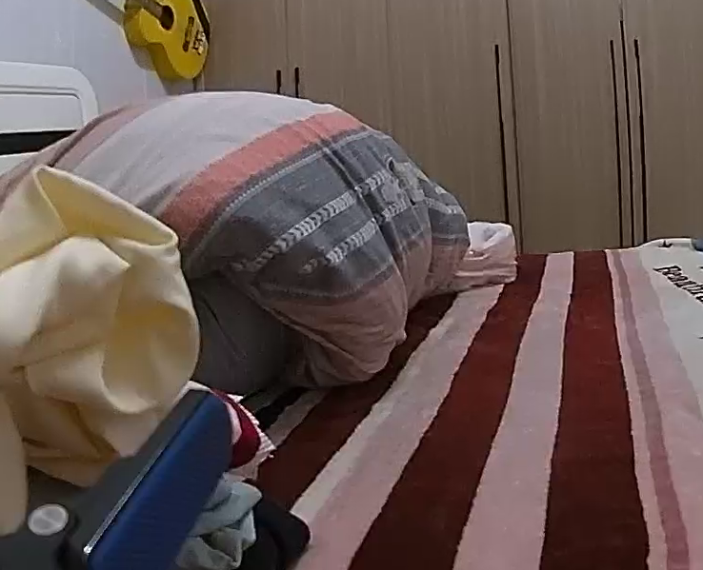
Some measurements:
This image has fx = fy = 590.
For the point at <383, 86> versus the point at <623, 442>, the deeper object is the point at <383, 86>.
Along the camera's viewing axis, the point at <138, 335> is 9 in out.
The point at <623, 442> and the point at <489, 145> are 64 in apart.
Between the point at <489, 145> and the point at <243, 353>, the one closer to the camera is the point at <243, 353>.
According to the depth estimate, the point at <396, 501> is 18 in from the camera.
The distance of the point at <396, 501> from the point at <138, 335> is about 12 in.
